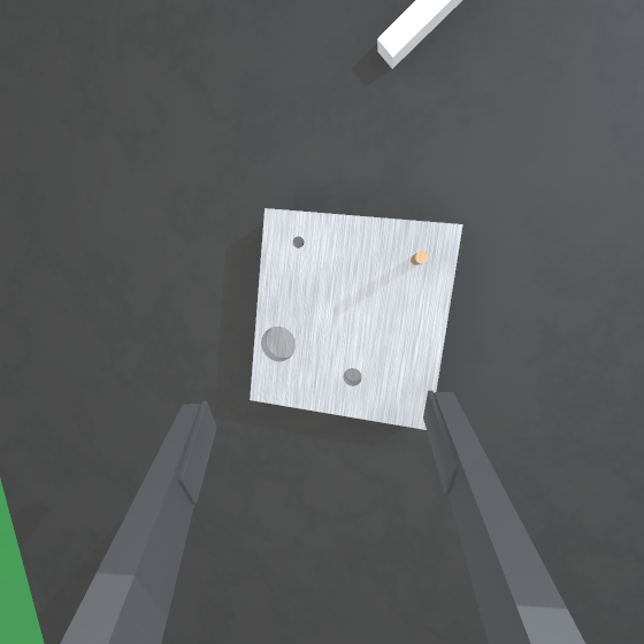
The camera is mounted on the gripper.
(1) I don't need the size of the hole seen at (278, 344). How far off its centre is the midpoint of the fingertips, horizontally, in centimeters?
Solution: 5
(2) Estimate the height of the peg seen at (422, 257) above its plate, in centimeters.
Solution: 4
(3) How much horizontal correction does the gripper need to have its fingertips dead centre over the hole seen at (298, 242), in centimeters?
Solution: 8
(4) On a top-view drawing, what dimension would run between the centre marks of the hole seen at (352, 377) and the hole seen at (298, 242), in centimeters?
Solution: 11
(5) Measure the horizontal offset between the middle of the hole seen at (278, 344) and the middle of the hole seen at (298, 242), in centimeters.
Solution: 8
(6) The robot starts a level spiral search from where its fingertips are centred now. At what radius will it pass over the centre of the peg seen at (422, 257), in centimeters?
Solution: 8
